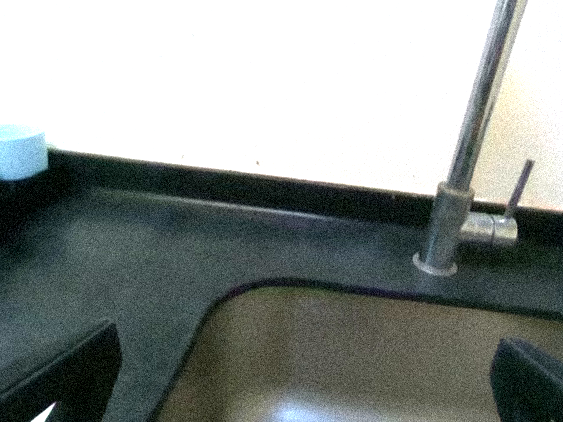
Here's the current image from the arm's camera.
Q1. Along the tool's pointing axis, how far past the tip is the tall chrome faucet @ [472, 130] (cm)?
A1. 31.2 centimeters

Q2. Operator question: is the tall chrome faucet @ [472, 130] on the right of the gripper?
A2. Yes

